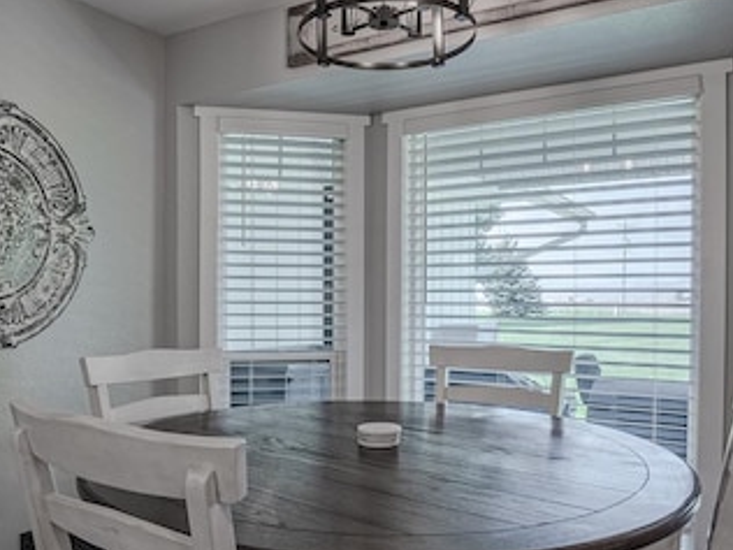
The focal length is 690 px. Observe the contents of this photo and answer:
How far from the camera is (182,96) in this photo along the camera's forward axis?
319 cm

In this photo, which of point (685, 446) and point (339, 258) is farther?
point (339, 258)

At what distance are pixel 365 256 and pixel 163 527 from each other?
2.34m

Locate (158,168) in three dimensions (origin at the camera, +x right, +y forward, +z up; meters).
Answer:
(-0.96, 3.22, 0.49)

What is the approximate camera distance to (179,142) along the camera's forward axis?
3215mm

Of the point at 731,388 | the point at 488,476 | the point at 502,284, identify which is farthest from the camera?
the point at 502,284

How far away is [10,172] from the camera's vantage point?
2.53m

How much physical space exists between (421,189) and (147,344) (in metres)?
1.45

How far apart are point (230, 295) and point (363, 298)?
626mm

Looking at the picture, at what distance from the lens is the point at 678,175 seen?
105 inches

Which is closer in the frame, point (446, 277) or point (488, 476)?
point (488, 476)

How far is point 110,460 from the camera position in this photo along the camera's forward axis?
0.98 metres

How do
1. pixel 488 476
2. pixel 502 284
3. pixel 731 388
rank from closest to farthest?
1. pixel 488 476
2. pixel 731 388
3. pixel 502 284

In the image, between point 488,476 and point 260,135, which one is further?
point 260,135

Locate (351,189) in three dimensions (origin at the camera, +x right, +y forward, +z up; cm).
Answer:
(-8, 332, 40)

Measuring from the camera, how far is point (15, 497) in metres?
2.52

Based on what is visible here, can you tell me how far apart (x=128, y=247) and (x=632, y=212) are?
83.3 inches

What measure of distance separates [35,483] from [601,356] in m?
2.22

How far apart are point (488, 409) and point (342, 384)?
1.09m

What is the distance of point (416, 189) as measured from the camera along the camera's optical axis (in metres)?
3.26

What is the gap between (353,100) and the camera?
3130mm

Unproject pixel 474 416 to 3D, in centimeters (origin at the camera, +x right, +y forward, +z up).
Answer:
(34, 218, -45)

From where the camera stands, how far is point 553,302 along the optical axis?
2892 mm
